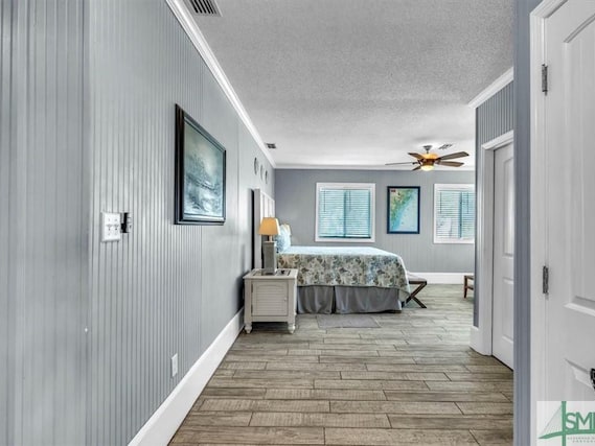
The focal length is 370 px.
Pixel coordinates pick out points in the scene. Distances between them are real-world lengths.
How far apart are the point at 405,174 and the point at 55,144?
7203 millimetres

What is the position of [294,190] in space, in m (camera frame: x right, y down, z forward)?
(-0.06, -0.68, 7.77)

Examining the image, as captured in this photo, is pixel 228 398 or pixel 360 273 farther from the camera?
pixel 360 273

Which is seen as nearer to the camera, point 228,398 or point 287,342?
point 228,398

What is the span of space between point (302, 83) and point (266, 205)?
2.79m

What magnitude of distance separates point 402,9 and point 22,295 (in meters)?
2.24

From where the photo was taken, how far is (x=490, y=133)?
11.0 ft

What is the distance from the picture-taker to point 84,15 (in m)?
1.28

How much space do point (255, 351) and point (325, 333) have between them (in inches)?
36.5

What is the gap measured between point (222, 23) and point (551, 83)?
187 centimetres

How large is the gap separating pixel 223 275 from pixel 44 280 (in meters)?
2.20

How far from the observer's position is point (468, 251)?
7693 millimetres

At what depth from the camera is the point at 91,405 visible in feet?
4.44

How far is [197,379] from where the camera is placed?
253 cm

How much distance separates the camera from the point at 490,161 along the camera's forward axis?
11.2ft

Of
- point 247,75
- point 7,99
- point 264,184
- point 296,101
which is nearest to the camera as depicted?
point 7,99

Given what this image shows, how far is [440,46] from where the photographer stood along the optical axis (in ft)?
8.30

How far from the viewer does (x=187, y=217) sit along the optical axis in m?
2.27

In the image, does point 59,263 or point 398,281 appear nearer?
point 59,263

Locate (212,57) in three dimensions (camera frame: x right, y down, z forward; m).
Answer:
(-0.62, -1.22, 2.76)

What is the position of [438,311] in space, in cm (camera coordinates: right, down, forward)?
(199, 126, 518)

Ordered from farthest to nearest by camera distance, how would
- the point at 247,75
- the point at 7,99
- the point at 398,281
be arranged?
the point at 398,281 → the point at 247,75 → the point at 7,99

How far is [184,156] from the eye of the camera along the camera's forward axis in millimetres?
2219
